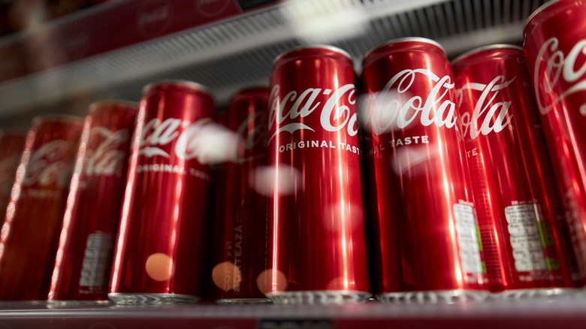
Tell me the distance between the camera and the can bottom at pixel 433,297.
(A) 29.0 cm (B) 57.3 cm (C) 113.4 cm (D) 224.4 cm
A
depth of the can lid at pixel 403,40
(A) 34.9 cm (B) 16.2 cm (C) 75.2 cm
A
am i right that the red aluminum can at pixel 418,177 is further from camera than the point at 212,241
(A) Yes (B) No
B
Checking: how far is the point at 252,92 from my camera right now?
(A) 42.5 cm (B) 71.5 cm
A
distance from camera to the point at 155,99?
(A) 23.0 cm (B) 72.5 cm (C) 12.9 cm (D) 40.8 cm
D
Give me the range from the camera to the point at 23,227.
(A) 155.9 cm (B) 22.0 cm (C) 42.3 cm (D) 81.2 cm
C
